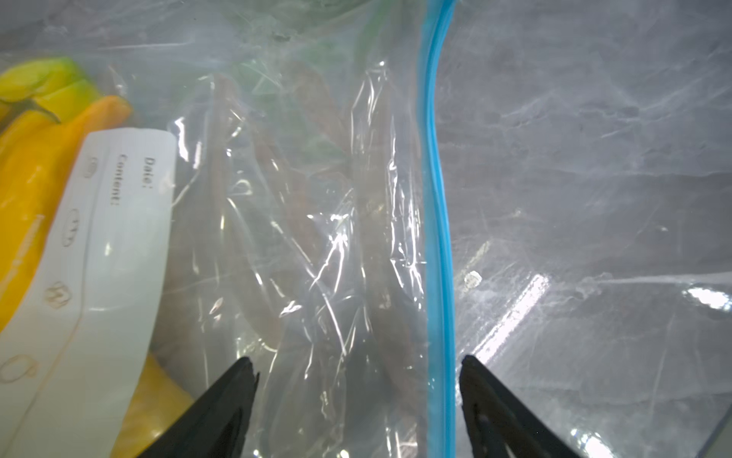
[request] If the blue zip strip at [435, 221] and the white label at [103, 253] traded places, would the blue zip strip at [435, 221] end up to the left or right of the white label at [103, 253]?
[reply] left
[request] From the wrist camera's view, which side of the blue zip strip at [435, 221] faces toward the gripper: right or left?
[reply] left
